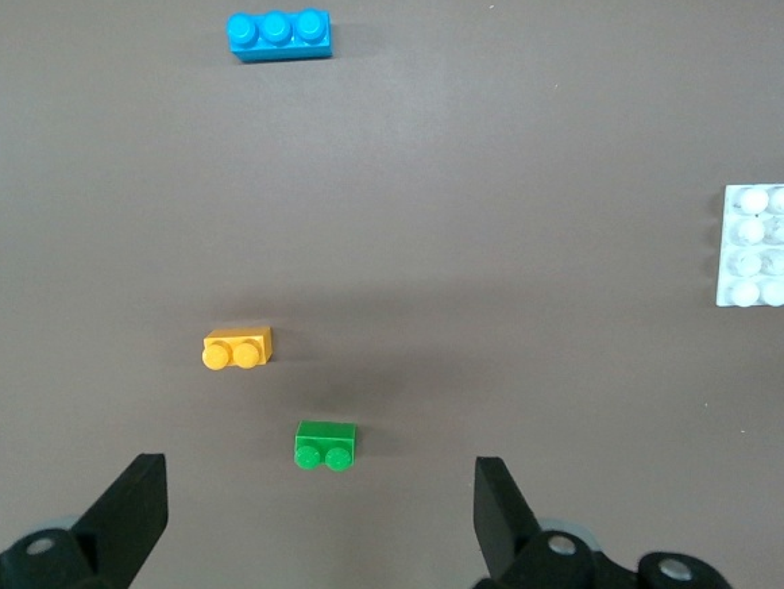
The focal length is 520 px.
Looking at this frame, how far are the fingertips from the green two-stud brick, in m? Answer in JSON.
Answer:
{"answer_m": 0.403}
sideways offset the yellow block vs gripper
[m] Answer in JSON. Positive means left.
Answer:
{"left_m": 0.118}
